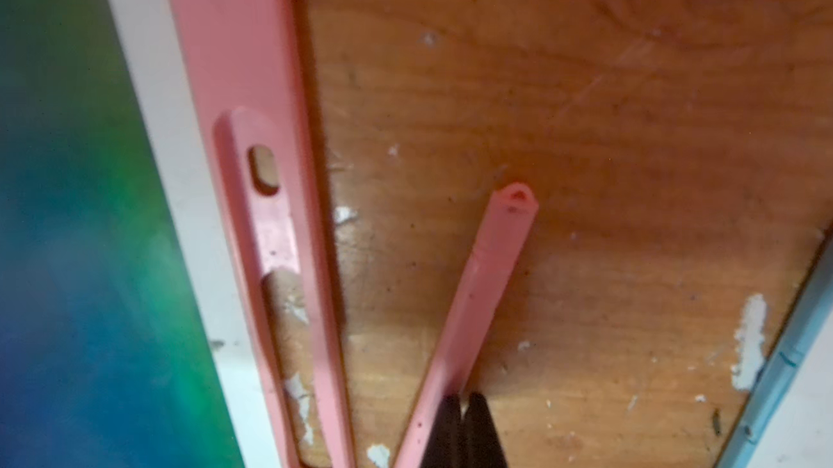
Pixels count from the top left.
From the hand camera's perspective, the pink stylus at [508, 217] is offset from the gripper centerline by 0.05 m up.
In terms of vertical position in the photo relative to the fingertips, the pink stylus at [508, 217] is further up.
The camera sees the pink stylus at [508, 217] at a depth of 0.08 m.
